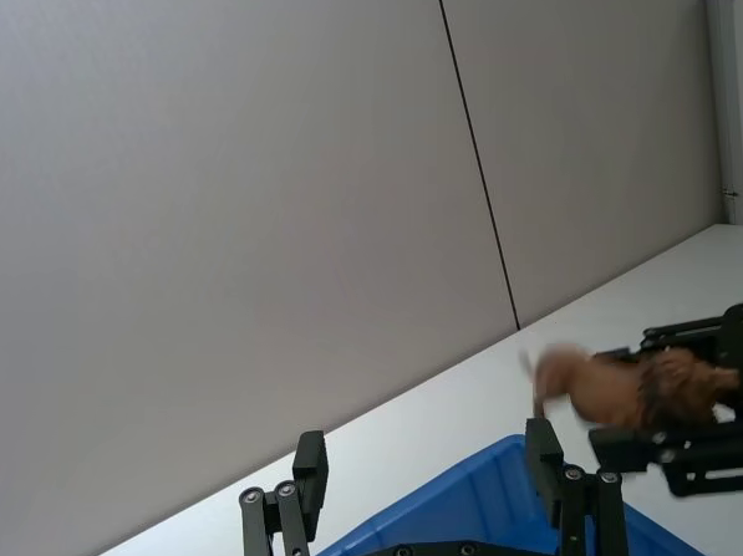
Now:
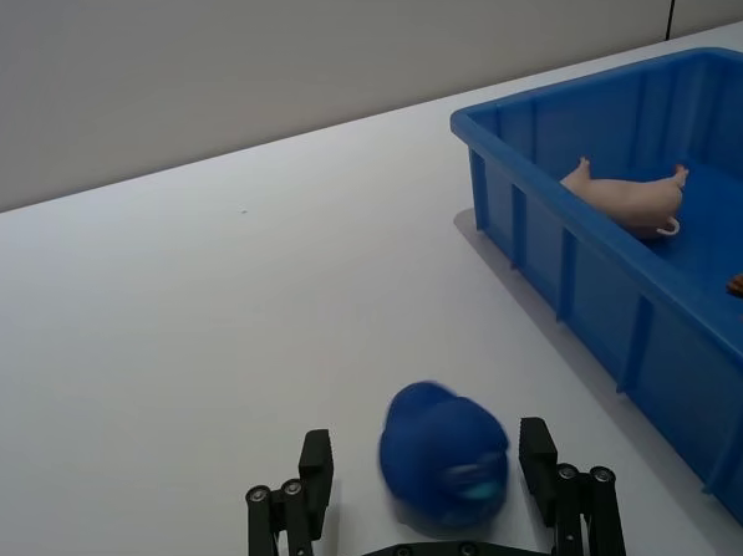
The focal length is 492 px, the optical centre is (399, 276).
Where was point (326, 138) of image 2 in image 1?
[225, 512]
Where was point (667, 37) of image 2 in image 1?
[518, 327]
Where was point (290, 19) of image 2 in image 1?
[181, 410]
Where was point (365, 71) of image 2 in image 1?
[258, 429]
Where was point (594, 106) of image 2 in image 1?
[433, 516]
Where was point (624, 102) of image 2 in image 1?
[459, 502]
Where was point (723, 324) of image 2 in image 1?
out of view
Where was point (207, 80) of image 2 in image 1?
[104, 482]
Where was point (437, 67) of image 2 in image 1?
[325, 406]
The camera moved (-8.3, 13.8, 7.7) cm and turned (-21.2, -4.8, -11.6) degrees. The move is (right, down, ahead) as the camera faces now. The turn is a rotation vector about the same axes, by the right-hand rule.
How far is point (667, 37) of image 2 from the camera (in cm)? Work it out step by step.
Same point in image 1: (518, 327)
Lens distortion: small
With the camera's turn undone = (518, 327) rotated by (21.2, 4.8, 11.6) degrees = (572, 171)
Disparity in y = 171 − 37 = 134 px
Pixels from centre = 171 − 276 = -105 px
Depth = (focal length × move down − pixels from centre × move ahead) ÷ disparity = (492 × 13.8 − (-105) × 7.7) ÷ 134 = (6789.6 − (-808.5)) ÷ 134 = 7598.1 ÷ 134 = 56.7 cm
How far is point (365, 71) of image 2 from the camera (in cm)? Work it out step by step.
Same point in image 1: (258, 429)
Lens distortion: small
With the camera's turn undone = (258, 429) rotated by (21.2, 4.8, 11.6) degrees = (297, 217)
Disparity in y = 217 − 71 = 146 px
Pixels from centre = 217 − 276 = -59 px
Depth = (focal length × move down − pixels from centre × move ahead) ÷ disparity = (492 × 13.8 − (-59) × 7.7) ÷ 146 = (6789.6 − (-454.3)) ÷ 146 = 7243.9 ÷ 146 = 49.6 cm
